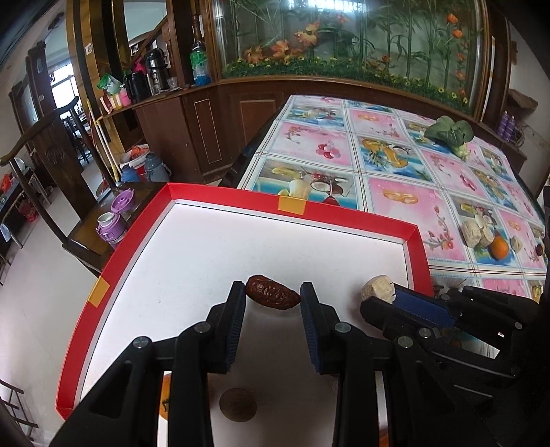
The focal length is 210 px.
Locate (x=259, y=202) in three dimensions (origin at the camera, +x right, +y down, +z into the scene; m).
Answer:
(-0.013, -0.028, 0.195)

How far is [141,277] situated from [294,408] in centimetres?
16.0

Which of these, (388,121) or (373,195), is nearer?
(373,195)

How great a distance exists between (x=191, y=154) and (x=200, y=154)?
68 mm

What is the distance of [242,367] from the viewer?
0.118 meters

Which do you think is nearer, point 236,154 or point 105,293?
point 105,293

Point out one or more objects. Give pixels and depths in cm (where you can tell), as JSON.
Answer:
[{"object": "orange", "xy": [164, 395]}, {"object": "patterned tablecloth", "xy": [395, 172], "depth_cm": 27.3}, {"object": "leafy green vegetable", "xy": [450, 132]}, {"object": "purple cup", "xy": [109, 227], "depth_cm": 32.9}, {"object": "wrinkled red date", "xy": [271, 297], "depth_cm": 11.4}, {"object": "brown round fruit", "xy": [237, 404], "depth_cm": 9.0}]

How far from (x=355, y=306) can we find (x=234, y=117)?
1.374 metres

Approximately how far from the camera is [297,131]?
0.349m

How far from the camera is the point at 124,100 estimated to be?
1.004 m

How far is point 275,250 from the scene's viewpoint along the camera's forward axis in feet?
0.591

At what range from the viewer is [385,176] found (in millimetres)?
265

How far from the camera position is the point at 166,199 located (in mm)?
203

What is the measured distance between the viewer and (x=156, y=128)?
116.7 cm

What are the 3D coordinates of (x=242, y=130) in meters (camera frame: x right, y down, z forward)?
(-0.200, -0.680, 1.289)

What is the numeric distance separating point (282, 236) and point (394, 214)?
0.453 feet

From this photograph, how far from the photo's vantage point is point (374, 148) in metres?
0.322

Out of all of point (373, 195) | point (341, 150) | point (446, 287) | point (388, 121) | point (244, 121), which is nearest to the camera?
point (446, 287)
